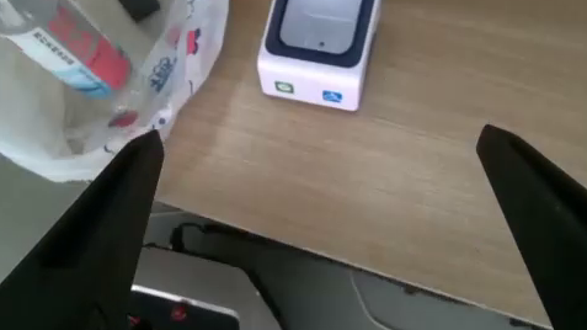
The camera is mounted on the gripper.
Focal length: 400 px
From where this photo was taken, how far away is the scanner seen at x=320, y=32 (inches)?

13.9in, roughly.

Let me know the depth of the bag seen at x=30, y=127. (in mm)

Somewhere near 359mm.

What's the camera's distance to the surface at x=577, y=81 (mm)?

Depth: 385mm.

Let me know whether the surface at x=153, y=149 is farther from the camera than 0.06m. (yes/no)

Yes

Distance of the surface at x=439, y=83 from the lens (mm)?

Roughly 395mm from the viewpoint.

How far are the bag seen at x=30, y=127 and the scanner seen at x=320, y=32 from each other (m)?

Straight line: 0.277m.

